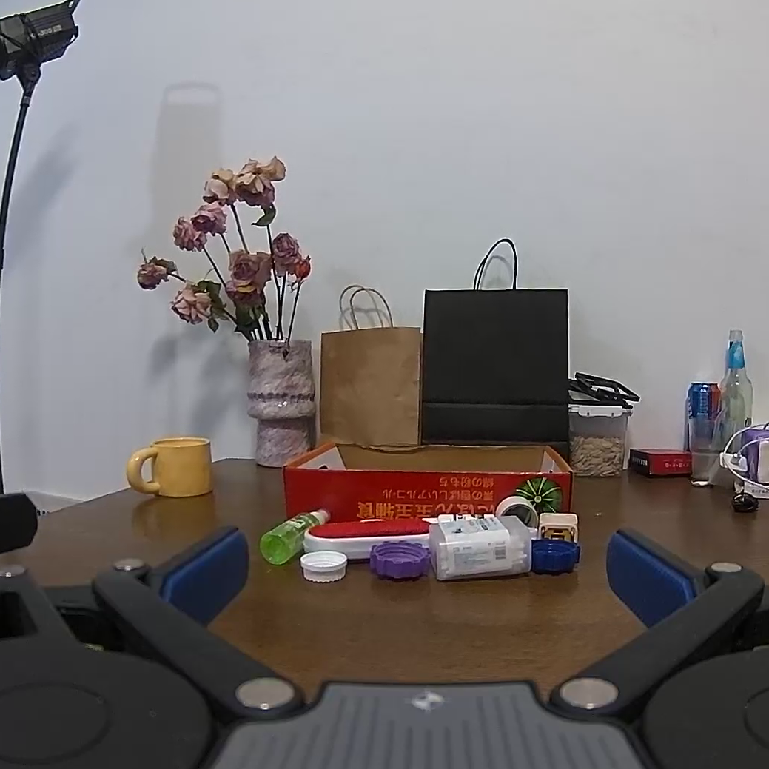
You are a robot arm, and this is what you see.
Against the shallow red cardboard box at <429, 494>, is the small green bottle positioned right or left in this shot?

Left

With respect to the small green bottle, is the blue lid at <555, 554> on the right or the left as seen in the photo?

Right

Looking at this image, is the printed label too wide for a gripper whose fingers open to 10 cm? (yes/no)

No

Measured against the blue lid at <555, 554>, does the loose white cap at <323, 565> sit left or right in the frame?

Left

To move the small green bottle at <292, 536> onto the spot where the purple ridged lid at <401, 560> is, which way and how far in camera left/right, up/down and forward/back? Report lengths in centimetres.

10.7 cm to the right, 1.0 cm down, 4.0 cm back

